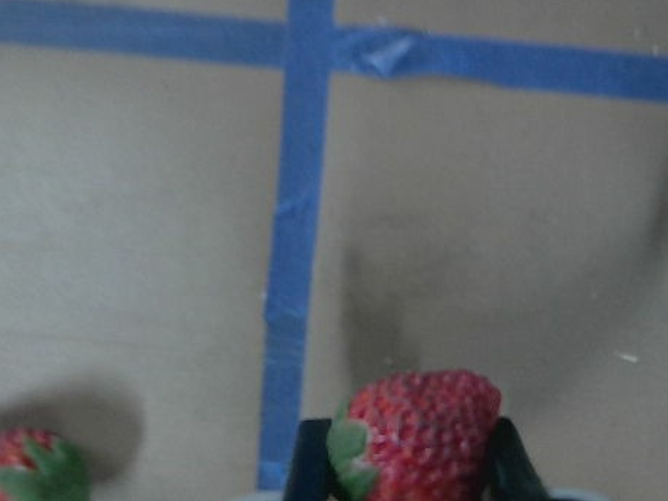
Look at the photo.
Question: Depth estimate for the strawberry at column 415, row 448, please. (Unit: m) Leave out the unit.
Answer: 0.125

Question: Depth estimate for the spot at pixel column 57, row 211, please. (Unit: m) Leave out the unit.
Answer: 0.160

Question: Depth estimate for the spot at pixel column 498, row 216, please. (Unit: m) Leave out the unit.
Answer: 0.159

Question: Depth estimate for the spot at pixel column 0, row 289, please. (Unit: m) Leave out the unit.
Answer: 0.165

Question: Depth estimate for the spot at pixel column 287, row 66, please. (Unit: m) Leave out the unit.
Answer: 0.150

